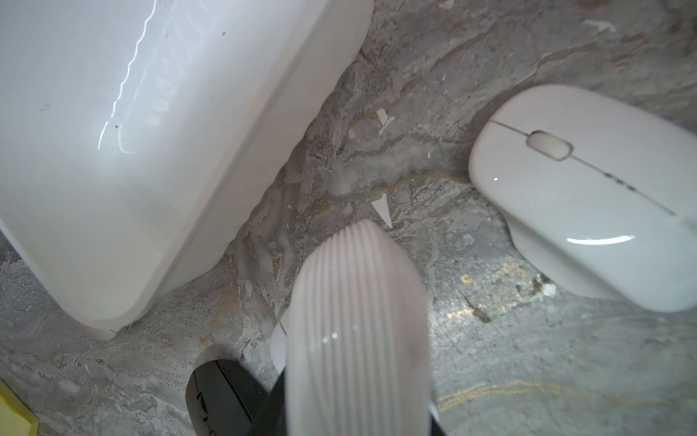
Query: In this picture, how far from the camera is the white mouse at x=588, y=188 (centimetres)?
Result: 9.5 centimetres
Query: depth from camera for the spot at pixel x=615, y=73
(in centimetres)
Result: 10.9 centimetres
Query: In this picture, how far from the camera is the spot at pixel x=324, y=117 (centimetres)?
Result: 14.5 centimetres
